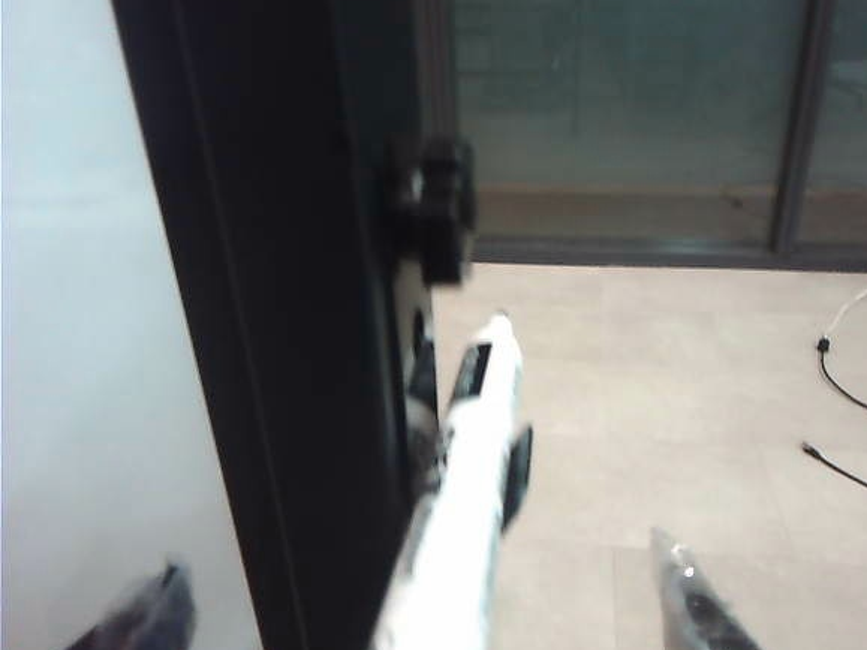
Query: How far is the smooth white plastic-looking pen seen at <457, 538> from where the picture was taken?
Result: The smooth white plastic-looking pen seen at <457, 538> is at a depth of 106 mm.
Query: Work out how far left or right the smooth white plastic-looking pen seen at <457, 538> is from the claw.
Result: To line the gripper up with the smooth white plastic-looking pen seen at <457, 538>, it needs to move 4 mm right.
